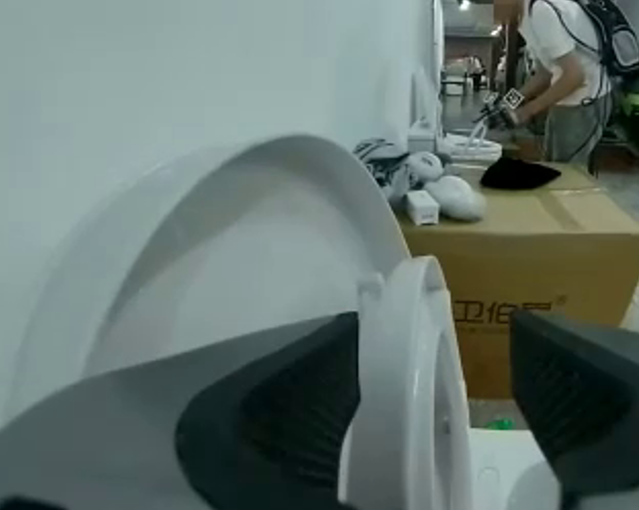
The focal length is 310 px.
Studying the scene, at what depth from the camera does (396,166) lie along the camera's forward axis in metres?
0.79

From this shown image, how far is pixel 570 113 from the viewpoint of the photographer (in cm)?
88.0

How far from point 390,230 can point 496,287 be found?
1.835ft

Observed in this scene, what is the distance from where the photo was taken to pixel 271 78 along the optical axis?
1.552 feet

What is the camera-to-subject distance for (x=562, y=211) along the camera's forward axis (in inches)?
25.53

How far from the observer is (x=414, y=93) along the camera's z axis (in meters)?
2.01

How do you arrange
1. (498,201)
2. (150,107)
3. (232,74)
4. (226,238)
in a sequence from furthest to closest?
(498,201), (232,74), (150,107), (226,238)

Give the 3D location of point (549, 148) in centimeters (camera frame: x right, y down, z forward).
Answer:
(98.7, -42.5, 103.7)

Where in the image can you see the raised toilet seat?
(398, 449)

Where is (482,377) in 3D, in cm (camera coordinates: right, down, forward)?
(47.5, 41.8, 90.8)

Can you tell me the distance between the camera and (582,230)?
21.79 inches

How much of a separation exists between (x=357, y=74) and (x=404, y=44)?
1.03m

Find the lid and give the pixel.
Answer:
(220, 226)

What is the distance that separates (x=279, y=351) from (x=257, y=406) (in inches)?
0.57

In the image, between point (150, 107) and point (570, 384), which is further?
point (150, 107)

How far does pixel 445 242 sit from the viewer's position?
27.20 inches

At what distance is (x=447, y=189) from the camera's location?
2.372 feet

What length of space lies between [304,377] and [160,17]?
0.37 meters

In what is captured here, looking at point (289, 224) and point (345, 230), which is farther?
point (345, 230)
